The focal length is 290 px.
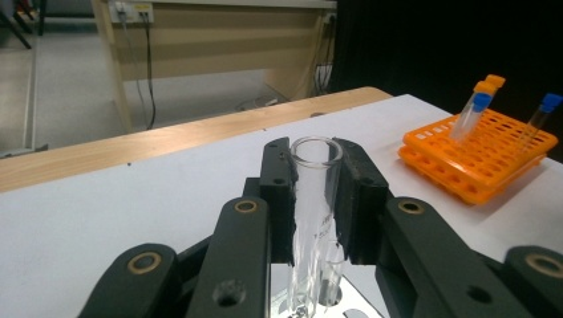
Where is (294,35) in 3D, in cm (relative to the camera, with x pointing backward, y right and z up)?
(-173.6, 8.5, 74.6)

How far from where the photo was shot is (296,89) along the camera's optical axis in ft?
6.730

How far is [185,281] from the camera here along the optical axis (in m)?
0.065

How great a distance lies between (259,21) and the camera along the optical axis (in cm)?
157.0

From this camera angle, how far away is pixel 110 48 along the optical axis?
128.0cm

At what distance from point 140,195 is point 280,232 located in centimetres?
27.5

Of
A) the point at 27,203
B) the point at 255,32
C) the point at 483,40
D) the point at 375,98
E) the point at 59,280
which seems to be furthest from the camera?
the point at 255,32

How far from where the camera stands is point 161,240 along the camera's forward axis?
0.877 feet

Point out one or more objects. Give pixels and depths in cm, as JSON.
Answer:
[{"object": "orange rack", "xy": [473, 155], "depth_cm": 37.1}, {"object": "orange-capped tube", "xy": [489, 86], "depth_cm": 34.9}]

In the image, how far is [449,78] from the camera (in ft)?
3.800

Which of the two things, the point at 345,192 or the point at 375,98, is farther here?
the point at 375,98

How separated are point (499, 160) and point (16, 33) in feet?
12.274

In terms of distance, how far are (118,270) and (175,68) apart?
1.582 meters

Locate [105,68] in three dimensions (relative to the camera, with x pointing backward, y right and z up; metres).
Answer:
(-2.389, -1.460, 0.755)

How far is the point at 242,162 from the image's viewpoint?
381mm

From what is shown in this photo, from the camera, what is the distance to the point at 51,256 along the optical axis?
24.2 cm

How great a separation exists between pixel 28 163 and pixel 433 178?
520mm

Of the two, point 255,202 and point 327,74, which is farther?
point 327,74
